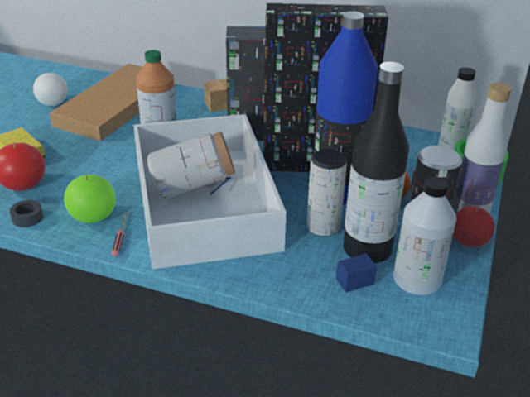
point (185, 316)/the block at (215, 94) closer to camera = the block at (215, 94)
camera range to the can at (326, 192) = 1.0 m
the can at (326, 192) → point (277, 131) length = 0.2 m
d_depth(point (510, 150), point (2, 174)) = 1.4 m
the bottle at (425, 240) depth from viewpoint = 0.9 m
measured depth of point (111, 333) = 1.7 m
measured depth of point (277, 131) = 1.2 m
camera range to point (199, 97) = 1.4 m
